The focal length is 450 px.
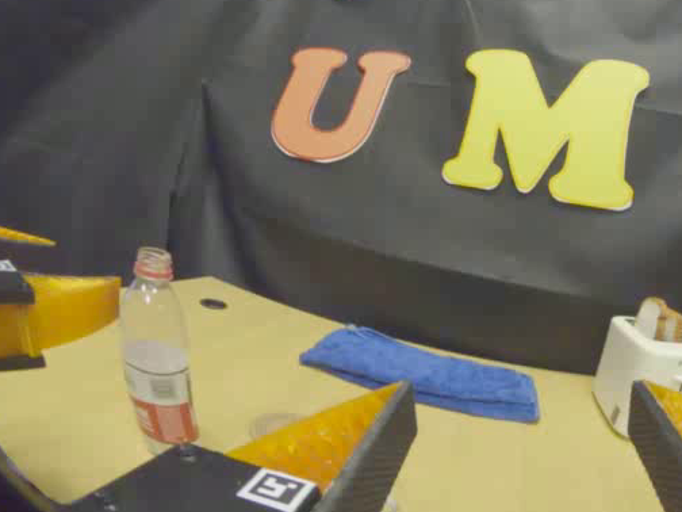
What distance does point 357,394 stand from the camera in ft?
1.958

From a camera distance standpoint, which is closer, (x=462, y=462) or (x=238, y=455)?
(x=238, y=455)

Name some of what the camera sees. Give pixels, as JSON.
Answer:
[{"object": "bottle", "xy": [157, 369]}]

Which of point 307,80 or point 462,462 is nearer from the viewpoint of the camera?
point 462,462

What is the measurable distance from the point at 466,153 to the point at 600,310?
15.87 inches

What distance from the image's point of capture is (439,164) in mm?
782

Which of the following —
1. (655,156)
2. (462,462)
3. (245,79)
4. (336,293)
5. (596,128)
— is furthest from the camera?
(245,79)

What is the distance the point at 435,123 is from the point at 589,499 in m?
0.744

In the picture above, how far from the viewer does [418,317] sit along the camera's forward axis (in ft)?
2.652

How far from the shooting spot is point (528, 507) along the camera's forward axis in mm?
343

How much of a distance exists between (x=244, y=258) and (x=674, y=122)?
37.41 inches

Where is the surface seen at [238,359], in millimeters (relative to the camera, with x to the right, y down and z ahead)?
(-171, 179, 657)

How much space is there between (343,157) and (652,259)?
2.074 feet

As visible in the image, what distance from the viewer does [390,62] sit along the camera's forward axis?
2.822 feet

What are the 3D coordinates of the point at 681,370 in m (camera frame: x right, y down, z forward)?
(0.377, 0.176, 0.388)

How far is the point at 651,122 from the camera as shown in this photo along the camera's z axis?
556 mm

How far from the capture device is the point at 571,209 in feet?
2.118

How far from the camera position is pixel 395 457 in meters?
0.128
